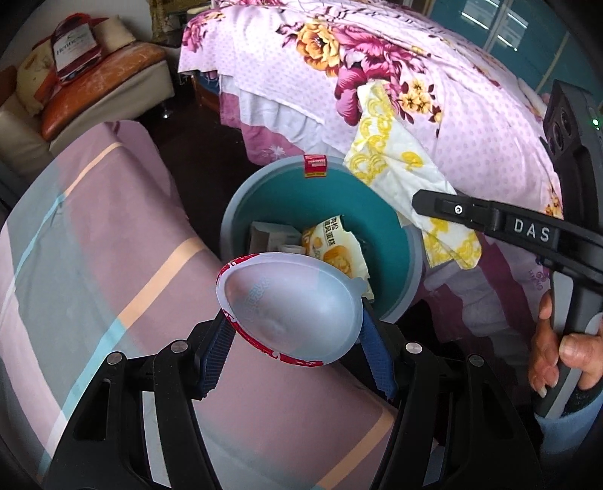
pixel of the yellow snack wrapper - [335, 251]
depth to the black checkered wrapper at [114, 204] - Not visible
